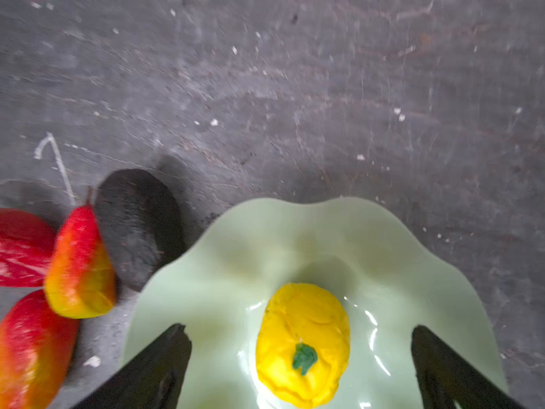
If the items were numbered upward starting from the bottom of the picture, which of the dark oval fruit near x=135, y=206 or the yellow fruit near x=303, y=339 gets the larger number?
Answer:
the dark oval fruit
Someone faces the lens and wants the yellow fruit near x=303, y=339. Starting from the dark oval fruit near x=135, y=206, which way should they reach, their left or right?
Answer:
left
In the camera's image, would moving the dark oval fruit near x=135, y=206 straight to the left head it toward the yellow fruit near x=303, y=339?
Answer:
no
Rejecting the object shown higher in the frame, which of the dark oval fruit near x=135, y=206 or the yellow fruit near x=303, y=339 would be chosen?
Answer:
the yellow fruit
